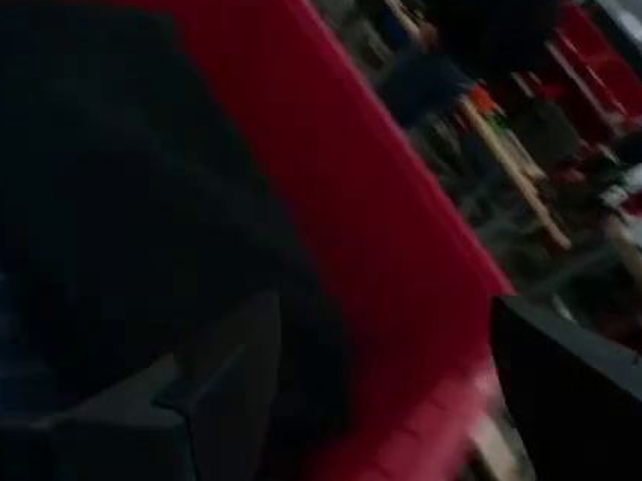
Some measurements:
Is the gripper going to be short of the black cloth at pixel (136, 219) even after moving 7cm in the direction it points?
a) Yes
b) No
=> a) Yes
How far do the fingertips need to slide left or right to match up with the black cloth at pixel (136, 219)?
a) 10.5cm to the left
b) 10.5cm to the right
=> a) 10.5cm to the left
